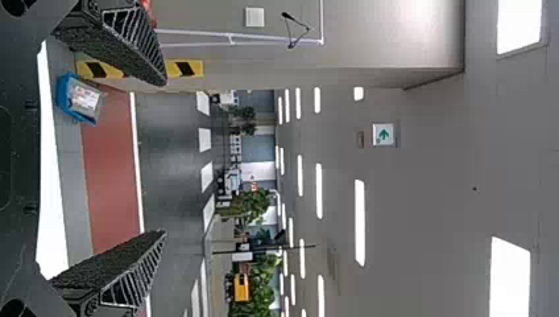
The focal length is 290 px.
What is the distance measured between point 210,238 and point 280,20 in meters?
5.809

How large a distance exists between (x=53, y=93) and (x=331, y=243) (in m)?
5.358

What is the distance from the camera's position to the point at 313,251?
7.495 meters

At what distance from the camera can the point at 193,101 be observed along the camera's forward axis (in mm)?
5886

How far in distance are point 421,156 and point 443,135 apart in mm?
375

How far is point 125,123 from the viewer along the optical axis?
2.629 meters

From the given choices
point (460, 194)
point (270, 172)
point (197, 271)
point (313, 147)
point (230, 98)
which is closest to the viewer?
point (460, 194)

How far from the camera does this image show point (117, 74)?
189.2cm

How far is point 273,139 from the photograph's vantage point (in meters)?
11.363

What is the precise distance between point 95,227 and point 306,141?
6.377 metres

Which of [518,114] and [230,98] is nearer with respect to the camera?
[518,114]

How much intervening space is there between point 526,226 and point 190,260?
4636 mm

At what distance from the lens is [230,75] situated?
2068 mm

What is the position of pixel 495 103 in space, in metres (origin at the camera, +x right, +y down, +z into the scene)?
(1.416, -0.352, 1.858)

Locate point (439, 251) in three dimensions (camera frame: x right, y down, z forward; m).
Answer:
(1.404, 0.827, 2.486)

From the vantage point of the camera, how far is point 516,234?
174.7cm

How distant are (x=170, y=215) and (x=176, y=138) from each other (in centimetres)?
120.3

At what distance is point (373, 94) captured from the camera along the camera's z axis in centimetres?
366.2

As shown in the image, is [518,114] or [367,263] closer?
[518,114]

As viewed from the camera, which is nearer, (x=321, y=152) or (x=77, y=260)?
(x=77, y=260)

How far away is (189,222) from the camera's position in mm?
5003

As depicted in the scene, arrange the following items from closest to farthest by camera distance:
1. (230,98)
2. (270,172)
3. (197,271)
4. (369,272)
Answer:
(369,272)
(197,271)
(230,98)
(270,172)

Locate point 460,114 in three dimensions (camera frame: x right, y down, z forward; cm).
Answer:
(138.4, -32.9, 216.6)
